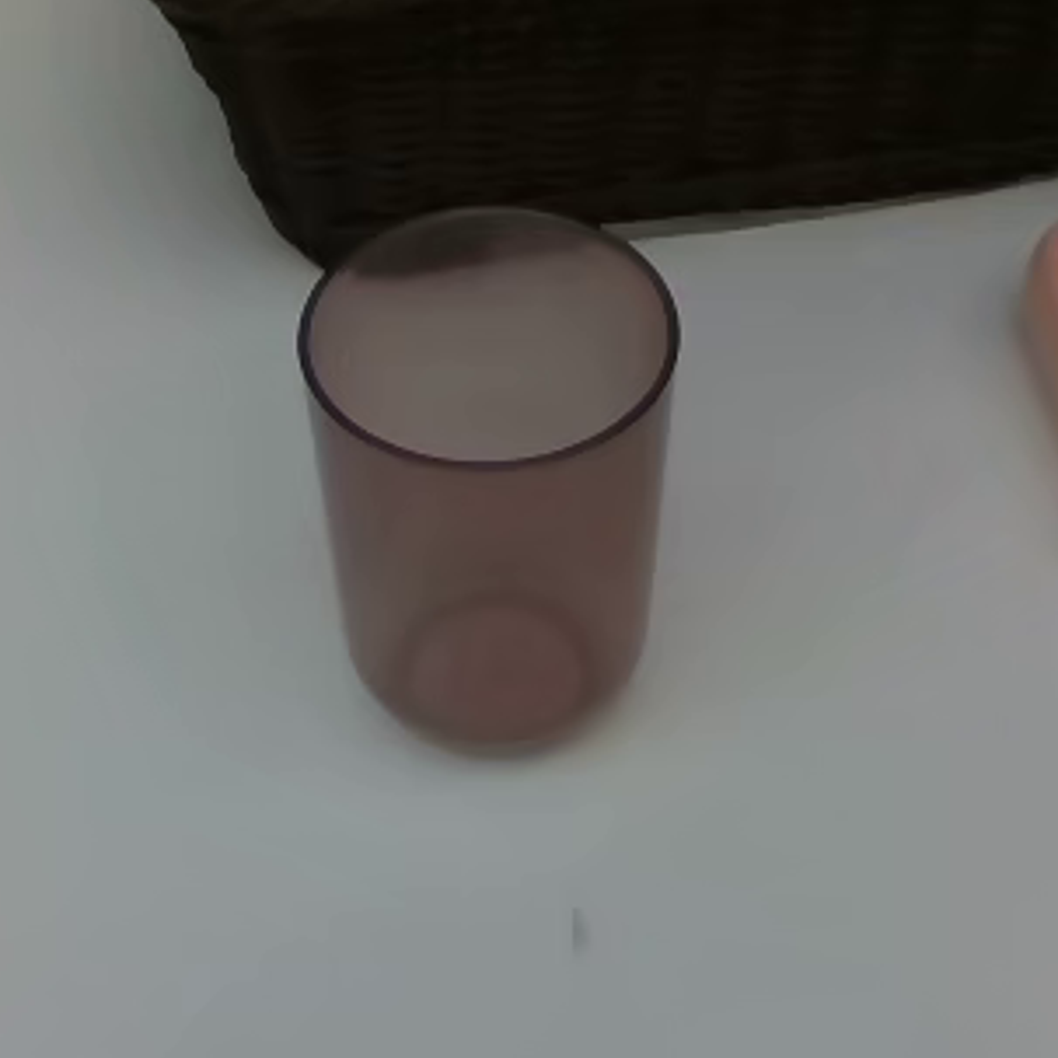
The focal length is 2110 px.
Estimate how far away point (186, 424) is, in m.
0.497
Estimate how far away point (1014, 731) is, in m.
0.436
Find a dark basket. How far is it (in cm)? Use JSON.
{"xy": [595, 36], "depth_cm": 46.8}
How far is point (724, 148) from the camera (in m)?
0.505
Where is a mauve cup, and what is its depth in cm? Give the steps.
Location: (487, 354)
Edge pixels: (488, 211), (488, 748)
Span in the image = 748 - 211 = 537 px
Actual span ≈ 10.5 cm
Distance = focal length × actual span / span in the image = 2110 × 10.5 / 537 = 41.3 cm
